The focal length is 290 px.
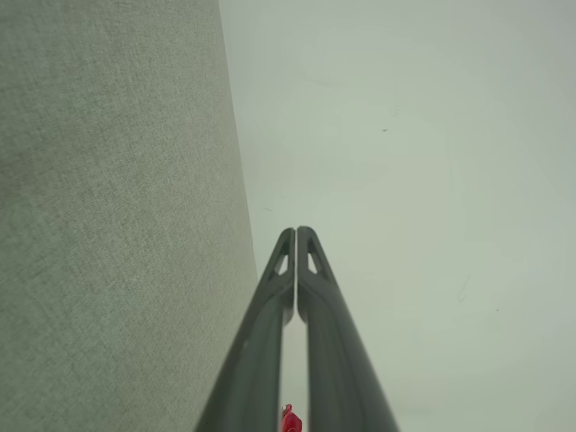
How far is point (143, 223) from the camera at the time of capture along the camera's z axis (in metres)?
0.220

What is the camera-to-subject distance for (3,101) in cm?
12.5

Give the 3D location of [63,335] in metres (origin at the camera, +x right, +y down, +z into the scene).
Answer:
(-0.123, 0.065, 0.153)

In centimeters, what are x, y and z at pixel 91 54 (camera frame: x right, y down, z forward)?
(-11.9, -9.8, 17.5)

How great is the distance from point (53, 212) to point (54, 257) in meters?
0.024

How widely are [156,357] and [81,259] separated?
0.374 feet

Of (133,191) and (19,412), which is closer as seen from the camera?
(19,412)

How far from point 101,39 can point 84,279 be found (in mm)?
150

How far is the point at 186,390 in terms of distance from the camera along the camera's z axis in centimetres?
27.8

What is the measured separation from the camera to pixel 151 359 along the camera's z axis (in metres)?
0.225

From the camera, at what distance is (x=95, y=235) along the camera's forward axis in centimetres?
17.4

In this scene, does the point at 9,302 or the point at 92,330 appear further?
the point at 92,330

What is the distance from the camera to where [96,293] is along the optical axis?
0.175 metres

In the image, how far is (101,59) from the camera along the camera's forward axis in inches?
7.21

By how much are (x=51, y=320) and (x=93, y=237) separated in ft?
0.166

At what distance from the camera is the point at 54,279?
0.149 metres

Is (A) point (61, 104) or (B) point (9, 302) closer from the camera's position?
(B) point (9, 302)

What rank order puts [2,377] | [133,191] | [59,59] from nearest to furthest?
[2,377] → [59,59] → [133,191]

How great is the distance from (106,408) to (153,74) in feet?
0.817

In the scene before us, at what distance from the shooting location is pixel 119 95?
198mm

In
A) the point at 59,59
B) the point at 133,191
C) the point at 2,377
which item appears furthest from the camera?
the point at 133,191

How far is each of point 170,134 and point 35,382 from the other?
199 millimetres

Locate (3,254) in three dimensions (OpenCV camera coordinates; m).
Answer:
(-0.127, 0.017, 0.125)
